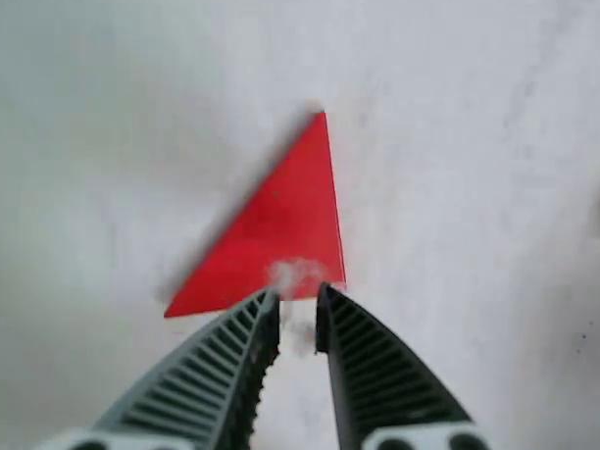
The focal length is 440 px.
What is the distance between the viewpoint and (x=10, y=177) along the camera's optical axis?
16.0 cm

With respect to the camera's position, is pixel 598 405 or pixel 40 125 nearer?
pixel 40 125

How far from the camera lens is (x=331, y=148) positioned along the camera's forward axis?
0.500ft

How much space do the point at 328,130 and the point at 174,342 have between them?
101 mm

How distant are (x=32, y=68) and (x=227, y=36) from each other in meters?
0.067

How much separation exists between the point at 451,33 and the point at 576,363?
0.135m

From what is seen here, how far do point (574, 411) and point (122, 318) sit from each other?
185 mm

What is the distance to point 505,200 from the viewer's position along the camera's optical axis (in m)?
0.157

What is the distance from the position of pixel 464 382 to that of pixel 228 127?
134 millimetres

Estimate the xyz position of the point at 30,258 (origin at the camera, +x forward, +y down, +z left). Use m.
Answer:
(0.168, 0.012, 0.101)

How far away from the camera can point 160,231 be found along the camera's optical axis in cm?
16.2

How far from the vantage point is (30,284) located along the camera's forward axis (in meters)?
0.170

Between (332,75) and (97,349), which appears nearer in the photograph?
(332,75)

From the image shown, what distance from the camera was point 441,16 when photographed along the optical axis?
141mm

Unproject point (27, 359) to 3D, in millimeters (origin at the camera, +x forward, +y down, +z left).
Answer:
(179, 54, 109)

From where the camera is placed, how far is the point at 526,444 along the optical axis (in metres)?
0.185

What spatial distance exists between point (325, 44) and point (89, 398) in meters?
0.165

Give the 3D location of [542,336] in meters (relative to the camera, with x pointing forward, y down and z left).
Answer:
(0.171, 0.043, -0.094)

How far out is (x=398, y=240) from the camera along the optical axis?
0.161 m

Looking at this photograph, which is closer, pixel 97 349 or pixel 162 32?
pixel 162 32

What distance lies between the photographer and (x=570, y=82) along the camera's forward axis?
0.146 m
